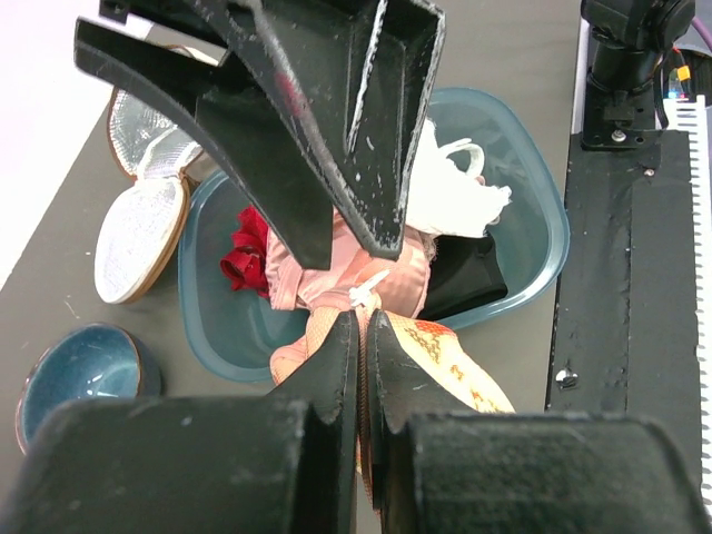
the spot at pixel <286, 205> z distance from camera	17.5 cm
relative depth the spot at pixel <585, 118> wrt the spot at pixel <300, 219>	29.7 cm
estimated depth of the spot at pixel <688, 23>	37.9 cm
distance camera to the spot at pixel <391, 250>	13.6 cm
3D dist the spot at pixel <391, 250> to the spot at pixel <688, 23>	42.5 cm
the spot at pixel <88, 347> depth	46.6 cm
